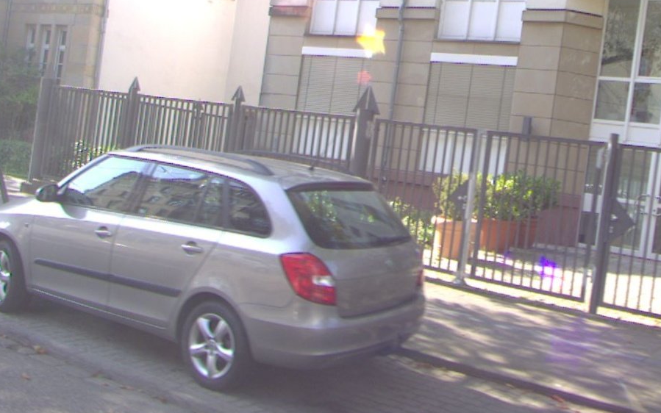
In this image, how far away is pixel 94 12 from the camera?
77.6 ft

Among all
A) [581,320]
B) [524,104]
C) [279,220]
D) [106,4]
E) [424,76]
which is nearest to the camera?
[279,220]

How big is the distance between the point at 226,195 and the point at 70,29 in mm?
21119

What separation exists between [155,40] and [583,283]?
19254 millimetres

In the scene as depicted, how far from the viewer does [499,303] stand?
8.33 metres

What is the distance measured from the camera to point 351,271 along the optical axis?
187 inches

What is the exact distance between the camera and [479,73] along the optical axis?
15.5 meters

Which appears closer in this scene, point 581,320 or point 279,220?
point 279,220

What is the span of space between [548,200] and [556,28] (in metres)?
3.71

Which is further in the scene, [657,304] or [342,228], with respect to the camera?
[657,304]

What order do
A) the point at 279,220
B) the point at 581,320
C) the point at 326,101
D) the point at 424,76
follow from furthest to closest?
1. the point at 326,101
2. the point at 424,76
3. the point at 581,320
4. the point at 279,220

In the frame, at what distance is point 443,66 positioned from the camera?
52.8 feet

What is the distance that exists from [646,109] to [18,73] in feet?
61.4

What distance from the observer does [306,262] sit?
15.3 feet

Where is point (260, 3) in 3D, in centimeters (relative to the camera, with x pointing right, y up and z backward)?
(-254, 732, -2743)

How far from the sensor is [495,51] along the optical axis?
1528 cm

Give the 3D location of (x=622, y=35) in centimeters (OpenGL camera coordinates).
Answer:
(653, 369, -1543)

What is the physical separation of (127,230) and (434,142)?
11460 millimetres

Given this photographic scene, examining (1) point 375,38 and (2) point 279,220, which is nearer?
(2) point 279,220

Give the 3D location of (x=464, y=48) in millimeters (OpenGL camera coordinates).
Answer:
(2968, 3383, -15737)

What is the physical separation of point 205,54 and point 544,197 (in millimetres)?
17519

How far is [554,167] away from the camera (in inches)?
571

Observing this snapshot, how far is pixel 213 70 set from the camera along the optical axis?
2779 centimetres
